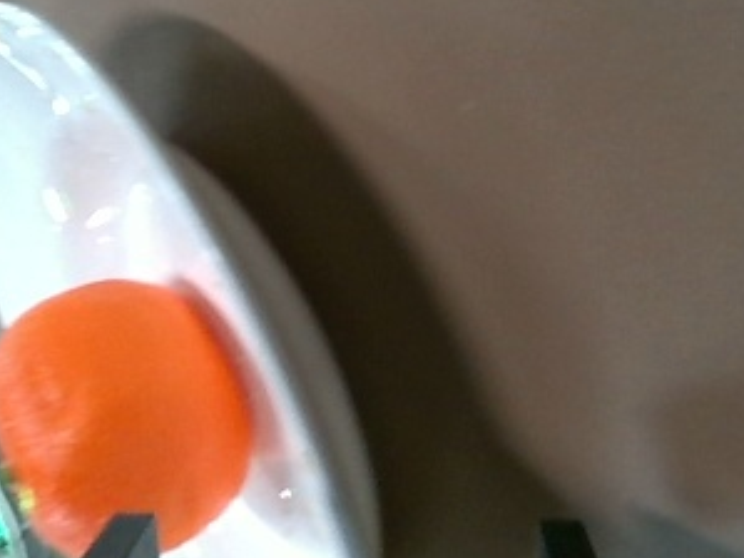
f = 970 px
Q: If the robot picked up the orange at x=113, y=389 and carried it over to the plate at x=78, y=198, would it move up or down in the image?
1) up 2) down
A: 1
Q: If the gripper fingers can only open to 80 millimeters, is the orange at x=113, y=389 too wide to fit between them?
1) Yes 2) No
A: 2
Q: Would the orange at x=113, y=389 need to be nudged right or left to be horizontally centred in the image?
1) right 2) left
A: 1
